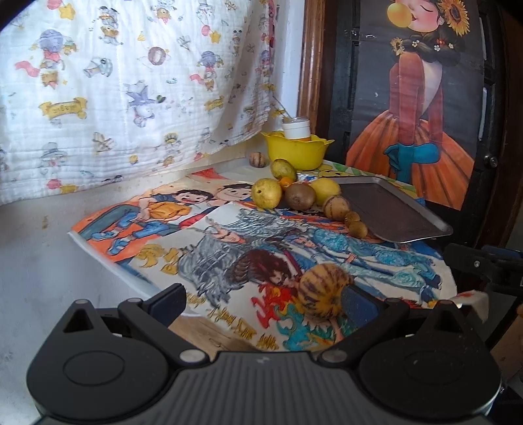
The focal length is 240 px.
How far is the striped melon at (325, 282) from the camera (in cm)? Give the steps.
Physical size ≈ 4.9 cm
Opposite edges: (312, 316), (333, 263)
Size in pixels = √((333 - 312)² + (316 - 263)²) = 57 px
Distance from the camera = focal length · physical size / size in pixels = 240 · 4.9 / 57 = 20.6 cm
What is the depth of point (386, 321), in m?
0.077
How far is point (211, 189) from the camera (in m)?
0.503
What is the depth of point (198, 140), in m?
0.454
